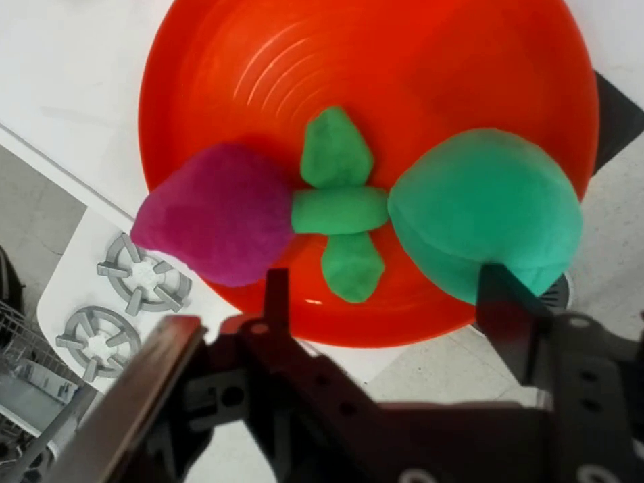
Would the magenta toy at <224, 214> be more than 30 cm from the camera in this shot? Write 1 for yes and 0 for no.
0
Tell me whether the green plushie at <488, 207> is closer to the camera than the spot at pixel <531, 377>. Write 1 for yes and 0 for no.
0
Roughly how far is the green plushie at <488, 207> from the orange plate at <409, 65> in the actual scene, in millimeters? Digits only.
74
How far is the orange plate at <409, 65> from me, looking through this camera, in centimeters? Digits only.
20.1
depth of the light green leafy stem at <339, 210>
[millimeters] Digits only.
209
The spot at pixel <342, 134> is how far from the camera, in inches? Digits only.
8.1
